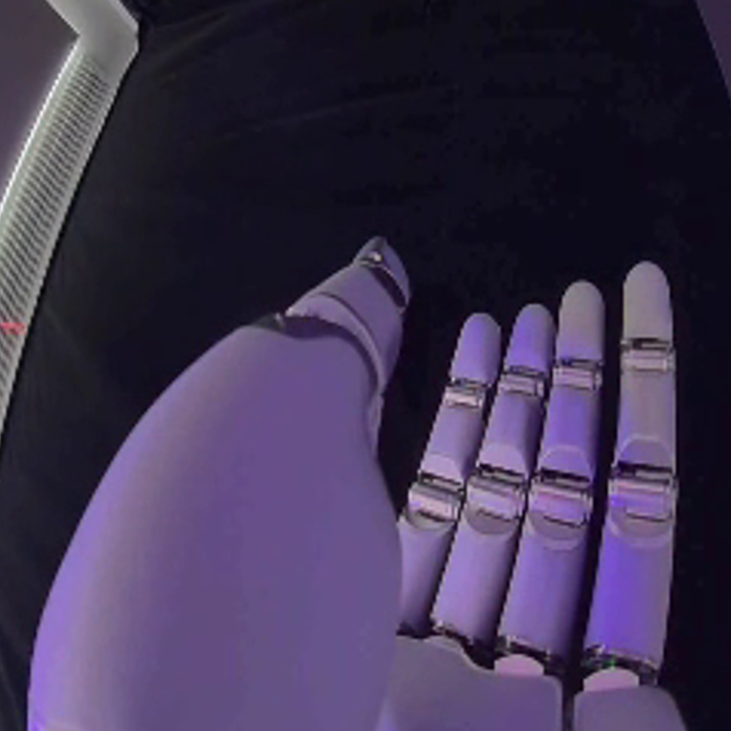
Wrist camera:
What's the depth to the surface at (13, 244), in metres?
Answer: 1.004 metres
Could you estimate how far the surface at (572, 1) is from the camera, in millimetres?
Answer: 722 millimetres
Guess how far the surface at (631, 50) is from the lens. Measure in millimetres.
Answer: 642 millimetres
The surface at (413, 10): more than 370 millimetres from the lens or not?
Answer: Yep
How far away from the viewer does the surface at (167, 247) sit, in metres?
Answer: 0.902 metres
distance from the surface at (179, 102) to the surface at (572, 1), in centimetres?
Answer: 107.5 centimetres
